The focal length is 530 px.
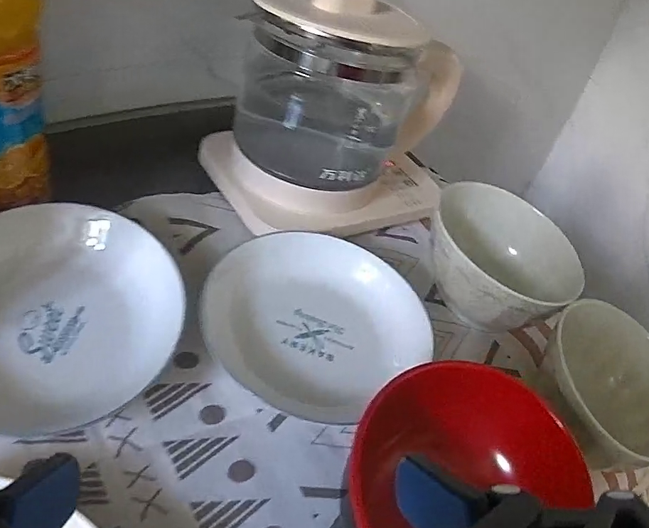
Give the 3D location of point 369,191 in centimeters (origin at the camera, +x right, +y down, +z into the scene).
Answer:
(4.4, -6.9, 49.9)

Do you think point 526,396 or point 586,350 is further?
point 586,350

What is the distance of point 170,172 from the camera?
0.499 metres

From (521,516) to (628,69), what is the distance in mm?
1088

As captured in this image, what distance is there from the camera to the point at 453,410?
0.342 m

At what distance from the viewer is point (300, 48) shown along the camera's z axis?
0.382 meters

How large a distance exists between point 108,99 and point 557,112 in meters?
0.878

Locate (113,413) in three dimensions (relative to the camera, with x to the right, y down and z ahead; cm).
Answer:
(-13.1, 9.3, 30.3)

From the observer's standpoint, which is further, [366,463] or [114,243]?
[114,243]

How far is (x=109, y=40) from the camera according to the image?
0.433 metres

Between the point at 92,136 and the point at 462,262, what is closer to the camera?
the point at 462,262

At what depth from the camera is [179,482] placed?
300mm

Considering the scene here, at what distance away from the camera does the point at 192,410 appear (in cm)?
34.0

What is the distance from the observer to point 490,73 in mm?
785

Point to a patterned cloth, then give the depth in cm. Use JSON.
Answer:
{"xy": [205, 464], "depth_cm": 31.3}

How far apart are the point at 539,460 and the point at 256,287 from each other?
252mm

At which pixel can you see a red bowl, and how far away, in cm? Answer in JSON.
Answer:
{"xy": [482, 428], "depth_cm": 34.4}

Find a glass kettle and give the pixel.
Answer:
(333, 101)

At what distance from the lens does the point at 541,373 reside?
1.316ft

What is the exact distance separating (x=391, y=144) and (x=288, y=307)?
0.173 metres
